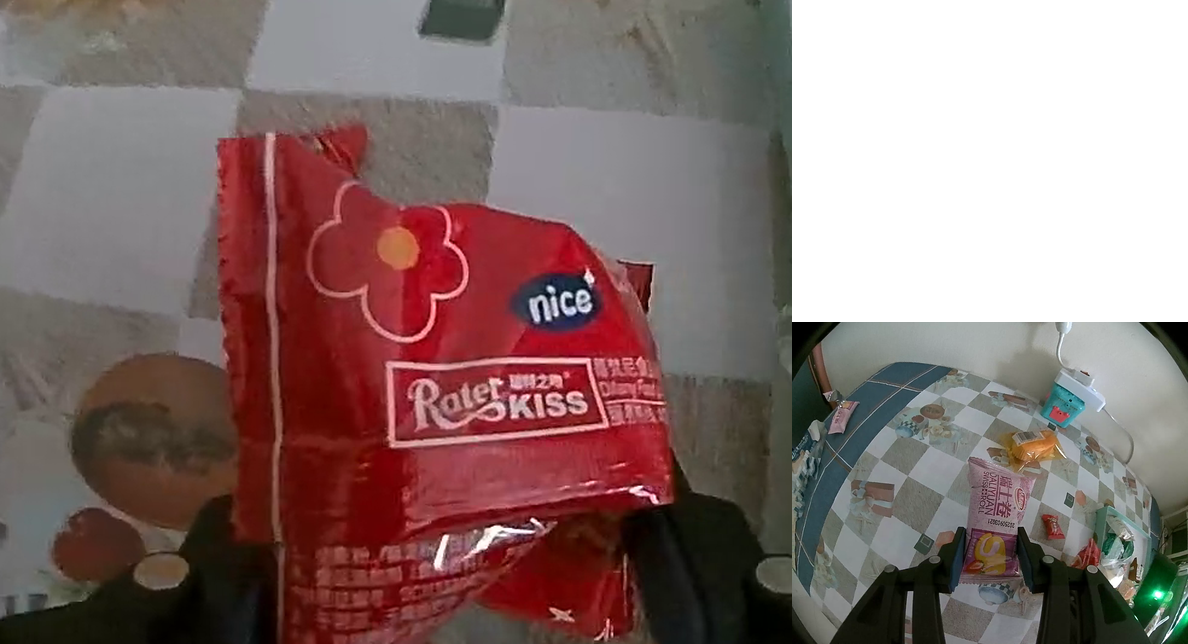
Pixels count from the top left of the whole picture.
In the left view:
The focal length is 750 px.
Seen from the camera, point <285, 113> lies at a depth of 179 mm.
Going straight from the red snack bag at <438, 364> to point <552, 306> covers 17 mm.
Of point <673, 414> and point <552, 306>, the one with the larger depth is point <673, 414>.
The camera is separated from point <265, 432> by 79 mm.
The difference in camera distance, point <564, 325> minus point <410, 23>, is -94 mm.
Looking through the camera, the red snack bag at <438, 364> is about 80 mm away.
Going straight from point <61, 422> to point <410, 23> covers 134 mm.
